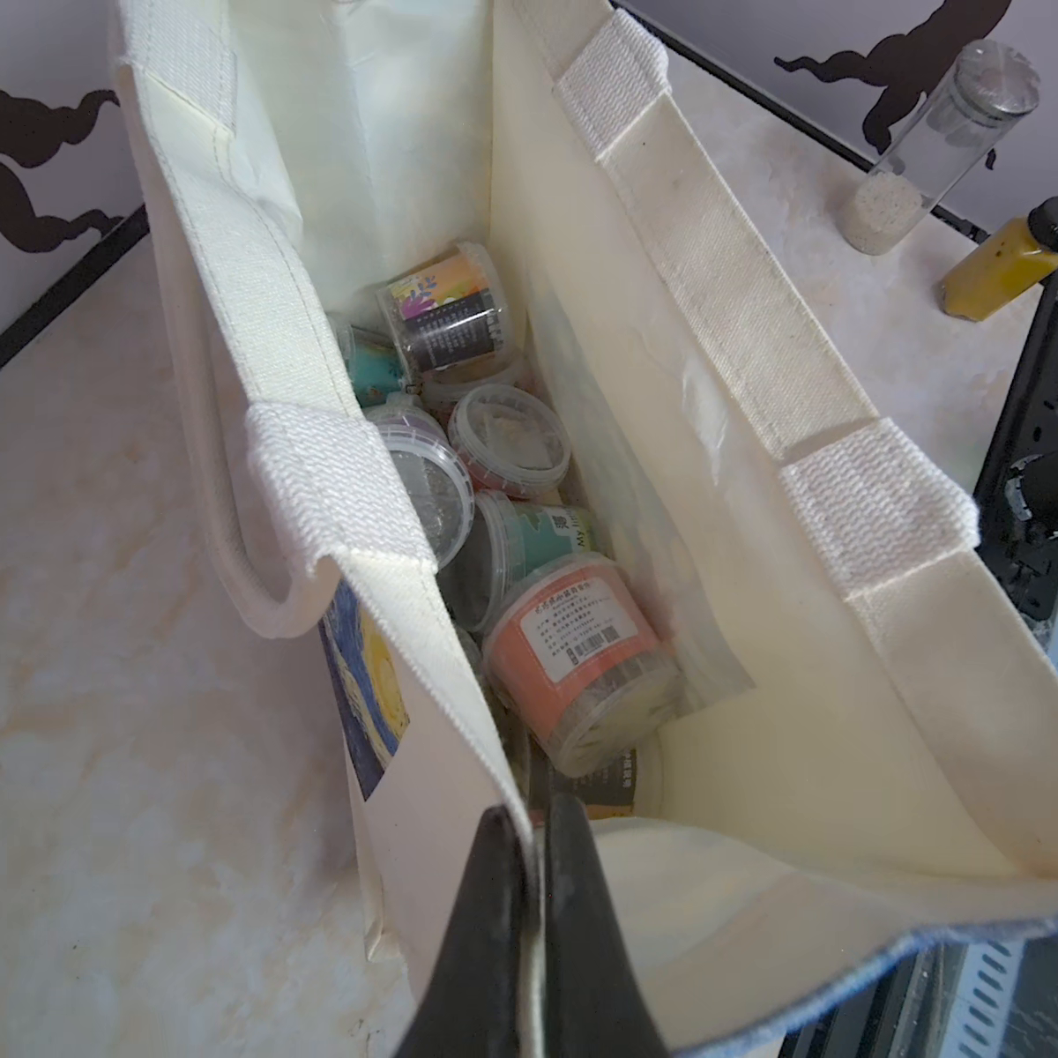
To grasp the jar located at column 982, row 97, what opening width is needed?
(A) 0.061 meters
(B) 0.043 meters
(A)
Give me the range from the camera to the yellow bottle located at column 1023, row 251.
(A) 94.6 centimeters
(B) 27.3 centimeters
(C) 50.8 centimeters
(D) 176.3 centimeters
(C)
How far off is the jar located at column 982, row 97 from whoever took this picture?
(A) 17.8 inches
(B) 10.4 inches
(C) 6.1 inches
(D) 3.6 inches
(A)
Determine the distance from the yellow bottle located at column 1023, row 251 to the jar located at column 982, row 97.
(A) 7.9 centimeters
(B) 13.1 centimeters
(B)
